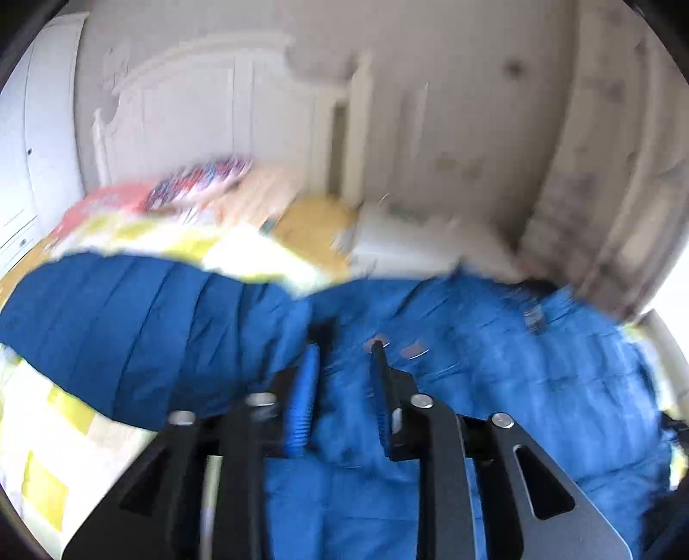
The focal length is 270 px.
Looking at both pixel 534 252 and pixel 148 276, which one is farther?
pixel 534 252

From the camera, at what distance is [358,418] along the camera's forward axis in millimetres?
168

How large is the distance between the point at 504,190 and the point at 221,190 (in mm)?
978

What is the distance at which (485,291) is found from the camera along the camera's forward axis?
296 mm

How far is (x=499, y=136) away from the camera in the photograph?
72.7 centimetres

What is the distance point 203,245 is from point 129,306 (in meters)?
0.126

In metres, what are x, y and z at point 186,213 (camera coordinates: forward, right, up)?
(0.596, -0.418, 0.182)

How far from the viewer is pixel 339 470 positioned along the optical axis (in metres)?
0.147

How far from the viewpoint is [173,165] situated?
89.7 centimetres

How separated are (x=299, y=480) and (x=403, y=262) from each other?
1.901 ft

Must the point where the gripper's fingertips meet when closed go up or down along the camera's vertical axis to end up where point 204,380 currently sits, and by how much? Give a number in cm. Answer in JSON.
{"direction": "down", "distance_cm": 4.0}

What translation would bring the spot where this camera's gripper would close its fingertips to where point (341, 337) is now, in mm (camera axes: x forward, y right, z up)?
(92, -3, -12)

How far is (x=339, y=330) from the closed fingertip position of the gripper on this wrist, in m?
0.100

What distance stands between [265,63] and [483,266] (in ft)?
3.244

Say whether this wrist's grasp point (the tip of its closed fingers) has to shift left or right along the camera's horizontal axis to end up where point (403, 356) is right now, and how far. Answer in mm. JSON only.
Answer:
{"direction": "right", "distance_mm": 49}

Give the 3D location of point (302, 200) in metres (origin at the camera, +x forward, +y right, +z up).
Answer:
(0.899, -0.149, 0.285)

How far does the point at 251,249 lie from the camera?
0.323 m

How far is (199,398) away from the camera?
16.0 cm

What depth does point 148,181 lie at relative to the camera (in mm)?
941

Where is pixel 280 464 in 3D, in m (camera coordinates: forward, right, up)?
(0.142, -0.043, -0.121)

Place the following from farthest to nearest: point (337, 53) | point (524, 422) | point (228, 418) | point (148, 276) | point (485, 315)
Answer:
point (337, 53), point (485, 315), point (148, 276), point (524, 422), point (228, 418)

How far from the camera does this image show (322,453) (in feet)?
0.497

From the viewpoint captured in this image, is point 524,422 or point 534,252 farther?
point 534,252

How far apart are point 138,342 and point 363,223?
2.355 ft

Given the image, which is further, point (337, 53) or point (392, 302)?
point (337, 53)

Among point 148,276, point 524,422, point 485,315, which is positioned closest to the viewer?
point 524,422

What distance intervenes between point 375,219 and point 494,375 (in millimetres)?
695
